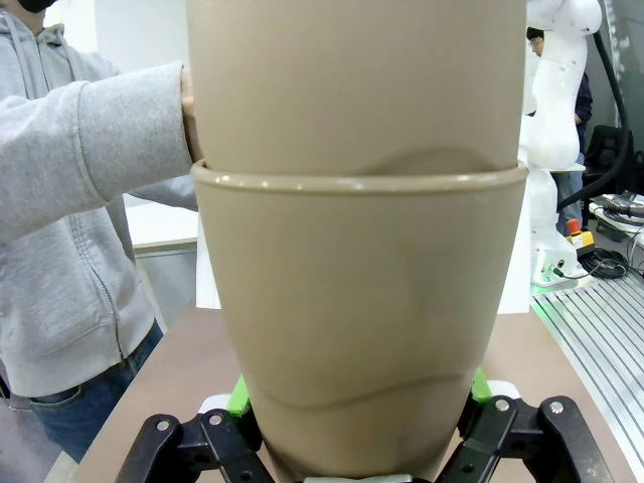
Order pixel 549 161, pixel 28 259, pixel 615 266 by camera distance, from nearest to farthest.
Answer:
1. pixel 28 259
2. pixel 549 161
3. pixel 615 266

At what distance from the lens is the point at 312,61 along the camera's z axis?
0.050 metres

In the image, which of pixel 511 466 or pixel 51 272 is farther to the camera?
pixel 51 272

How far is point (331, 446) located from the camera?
8.3cm

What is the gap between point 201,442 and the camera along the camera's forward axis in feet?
0.278

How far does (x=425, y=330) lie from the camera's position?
6.8 centimetres

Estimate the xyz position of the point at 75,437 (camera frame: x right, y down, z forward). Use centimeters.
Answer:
(-41.9, 32.0, 45.6)

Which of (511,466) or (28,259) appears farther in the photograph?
(28,259)

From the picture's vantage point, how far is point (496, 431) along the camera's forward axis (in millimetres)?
78

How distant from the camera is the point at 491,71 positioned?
5.2 centimetres

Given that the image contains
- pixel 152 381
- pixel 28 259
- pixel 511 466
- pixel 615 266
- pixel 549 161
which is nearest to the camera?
pixel 511 466

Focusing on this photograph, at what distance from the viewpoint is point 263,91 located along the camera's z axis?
0.176 ft

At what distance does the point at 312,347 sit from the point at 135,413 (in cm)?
45.5

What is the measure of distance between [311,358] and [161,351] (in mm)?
542

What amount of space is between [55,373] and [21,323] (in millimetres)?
97

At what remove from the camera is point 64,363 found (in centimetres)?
43.1

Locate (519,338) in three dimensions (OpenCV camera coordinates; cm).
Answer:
(27.3, 12.5, 44.6)

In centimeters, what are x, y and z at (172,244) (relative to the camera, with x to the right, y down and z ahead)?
(-47.8, -1.3, 109.4)

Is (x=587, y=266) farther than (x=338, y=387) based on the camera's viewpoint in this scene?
Yes

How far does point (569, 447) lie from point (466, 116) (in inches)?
3.12

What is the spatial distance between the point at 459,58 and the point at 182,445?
106 mm

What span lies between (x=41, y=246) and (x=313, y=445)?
492 mm

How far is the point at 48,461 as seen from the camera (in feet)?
3.910
